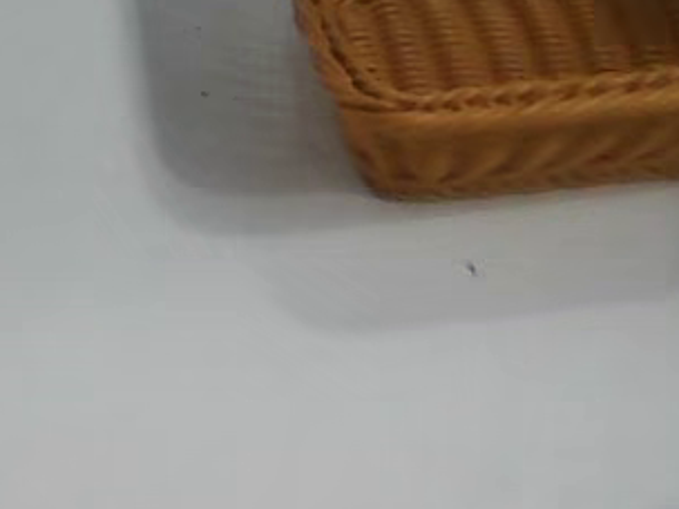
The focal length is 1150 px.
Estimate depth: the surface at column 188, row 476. Roughly 363 mm
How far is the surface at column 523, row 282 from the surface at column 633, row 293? Roughly 39 mm
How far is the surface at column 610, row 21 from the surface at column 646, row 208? Roughly 103 mm
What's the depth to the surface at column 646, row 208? Roughly 455 mm
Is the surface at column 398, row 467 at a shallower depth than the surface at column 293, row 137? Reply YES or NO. YES
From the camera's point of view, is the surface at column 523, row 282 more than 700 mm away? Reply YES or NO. NO
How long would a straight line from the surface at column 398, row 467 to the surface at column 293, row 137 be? Roughly 153 mm
